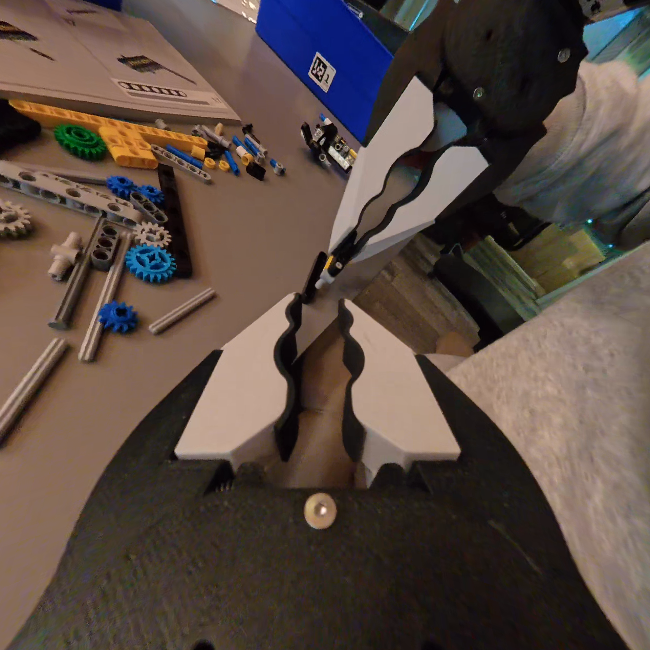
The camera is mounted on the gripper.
Input: Report the depth value at the point at (98, 167).
A: 6.1 inches B: 10.1 inches
Output: A
Input: Say the depth of the point at (555, 71).
A: 5.5 inches B: 2.5 inches C: 1.2 inches D: 11.9 inches
Output: A
Input: Give me the depth of the point at (609, 26).
A: 138.4 inches B: 34.2 inches C: 68.8 inches
Output: A
